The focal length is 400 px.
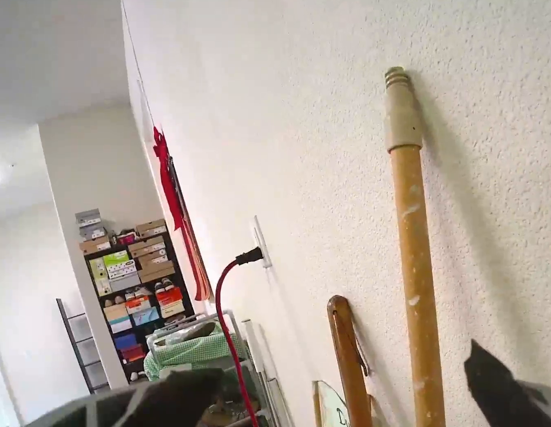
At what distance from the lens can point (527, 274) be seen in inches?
10.11

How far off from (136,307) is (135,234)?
644 mm

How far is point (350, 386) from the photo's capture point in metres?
0.502

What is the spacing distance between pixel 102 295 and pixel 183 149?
7.871ft

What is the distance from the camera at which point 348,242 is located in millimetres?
511

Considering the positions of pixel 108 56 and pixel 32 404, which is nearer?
pixel 108 56

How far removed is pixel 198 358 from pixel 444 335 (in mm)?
1035

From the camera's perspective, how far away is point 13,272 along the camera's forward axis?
5.310 meters

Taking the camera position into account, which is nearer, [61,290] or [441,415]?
[441,415]

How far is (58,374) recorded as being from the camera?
5121 millimetres

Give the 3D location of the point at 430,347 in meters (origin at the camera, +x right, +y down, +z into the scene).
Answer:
(0.119, 0.101, 0.286)

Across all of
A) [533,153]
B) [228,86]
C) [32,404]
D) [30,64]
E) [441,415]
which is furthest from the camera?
[32,404]

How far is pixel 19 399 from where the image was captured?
16.177 ft

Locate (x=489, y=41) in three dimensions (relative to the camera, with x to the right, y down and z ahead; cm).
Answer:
(14.1, -12.0, 25.3)

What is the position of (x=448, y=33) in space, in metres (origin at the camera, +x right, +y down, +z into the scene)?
(0.125, -0.136, 0.284)

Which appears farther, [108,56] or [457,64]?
[108,56]

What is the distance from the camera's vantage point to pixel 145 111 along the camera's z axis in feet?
8.882

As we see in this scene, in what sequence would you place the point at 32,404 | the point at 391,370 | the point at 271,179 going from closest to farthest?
the point at 391,370 → the point at 271,179 → the point at 32,404

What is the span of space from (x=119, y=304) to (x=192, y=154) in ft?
8.233

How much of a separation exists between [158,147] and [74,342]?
416.4 centimetres

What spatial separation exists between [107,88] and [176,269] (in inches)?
69.63

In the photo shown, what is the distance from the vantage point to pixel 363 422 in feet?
1.582

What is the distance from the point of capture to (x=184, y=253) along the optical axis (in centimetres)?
274.6
